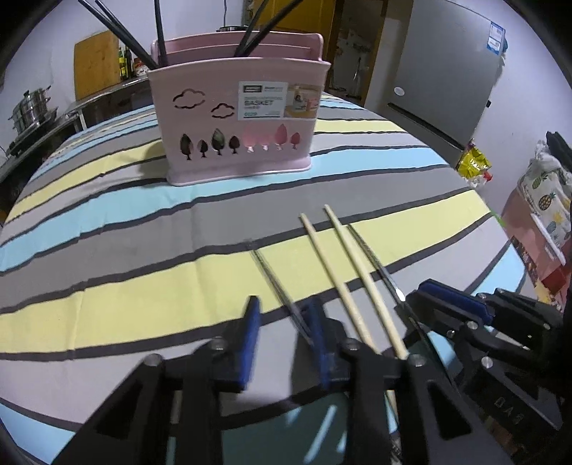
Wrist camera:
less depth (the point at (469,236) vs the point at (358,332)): The point at (358,332).
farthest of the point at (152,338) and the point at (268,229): The point at (268,229).
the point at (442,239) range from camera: 17.1 cm.
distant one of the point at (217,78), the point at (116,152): The point at (116,152).
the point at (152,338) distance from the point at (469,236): 29.8 cm.
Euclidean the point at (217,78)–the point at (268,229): 12.0 cm.
